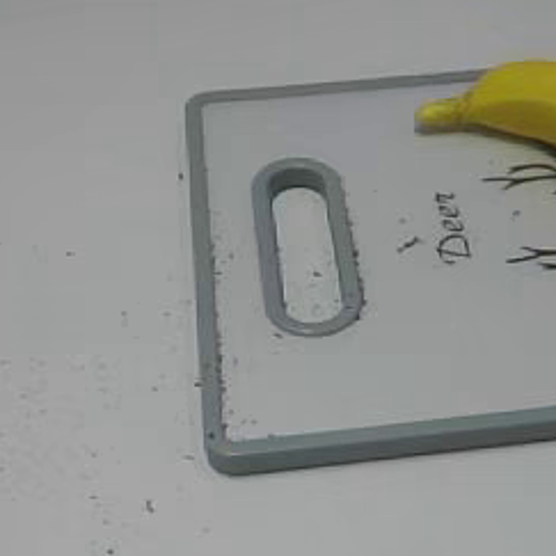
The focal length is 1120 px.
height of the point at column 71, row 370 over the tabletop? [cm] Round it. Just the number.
0

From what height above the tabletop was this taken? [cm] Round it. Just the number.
33

